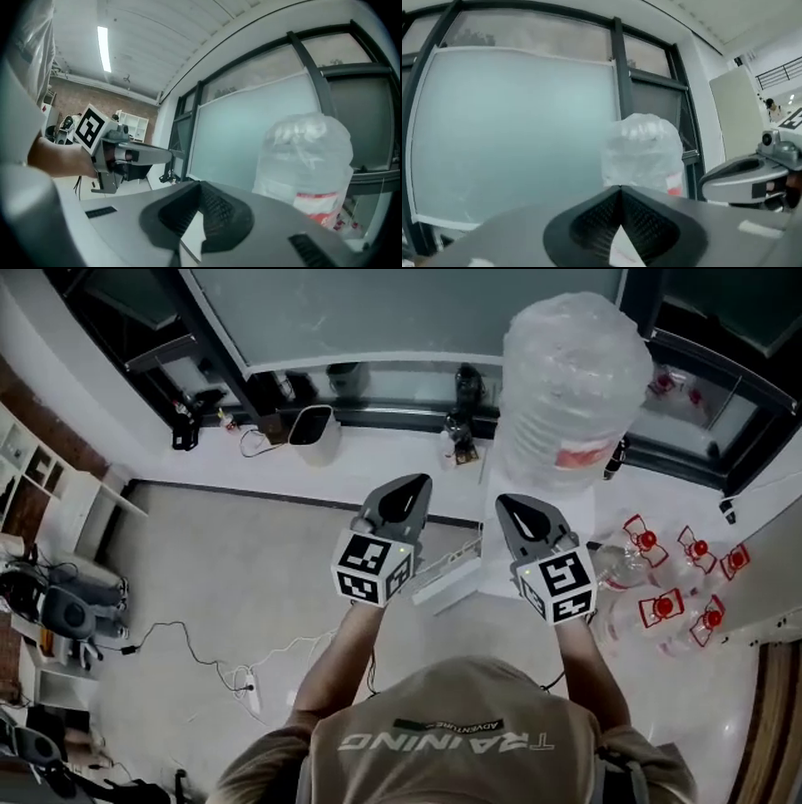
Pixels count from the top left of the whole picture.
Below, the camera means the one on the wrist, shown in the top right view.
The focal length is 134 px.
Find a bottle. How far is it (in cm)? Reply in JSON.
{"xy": [641, 153], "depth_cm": 33.0}
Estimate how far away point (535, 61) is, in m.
0.852
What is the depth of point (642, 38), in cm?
149.3
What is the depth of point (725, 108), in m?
1.144
